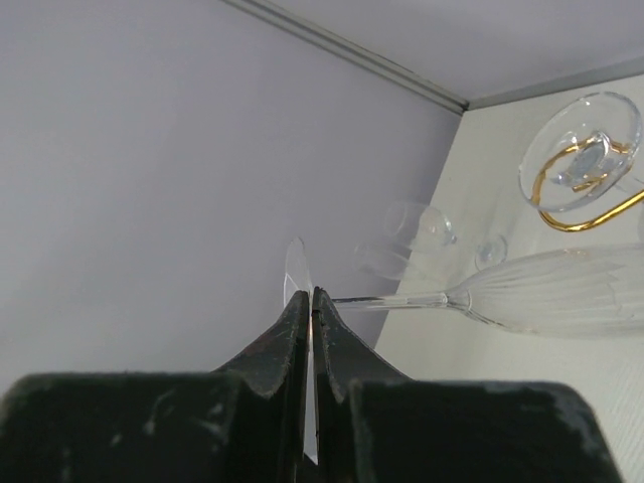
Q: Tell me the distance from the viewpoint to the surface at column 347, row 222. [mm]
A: The camera is 928 millimetres from the surface at column 347, row 222.
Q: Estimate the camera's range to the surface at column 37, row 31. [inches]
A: 27.7 inches, roughly.
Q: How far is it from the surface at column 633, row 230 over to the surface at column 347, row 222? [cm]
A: They're about 55.9 centimetres apart.
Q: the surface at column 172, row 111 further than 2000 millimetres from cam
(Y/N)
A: N
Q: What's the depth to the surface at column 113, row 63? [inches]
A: Somewhere near 29.2 inches.
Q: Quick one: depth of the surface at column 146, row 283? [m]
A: It's 0.838 metres away.
